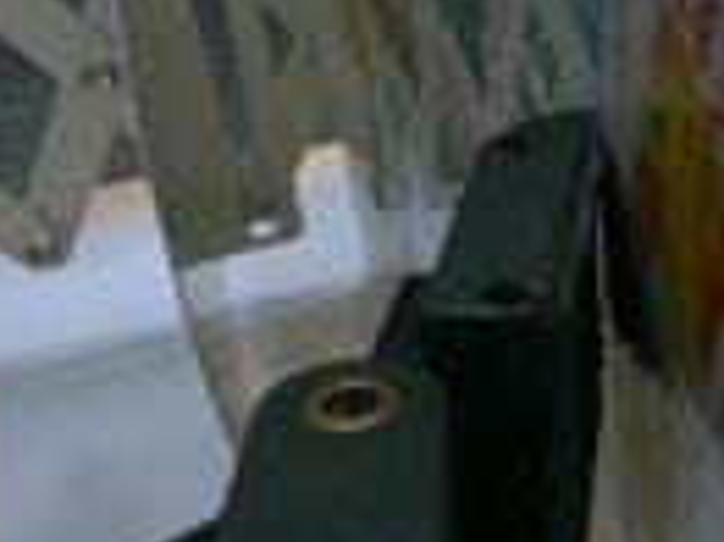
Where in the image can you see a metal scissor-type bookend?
[185, 96]
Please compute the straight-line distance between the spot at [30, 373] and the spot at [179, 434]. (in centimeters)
4.5 cm
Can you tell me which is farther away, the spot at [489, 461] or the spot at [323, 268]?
the spot at [323, 268]
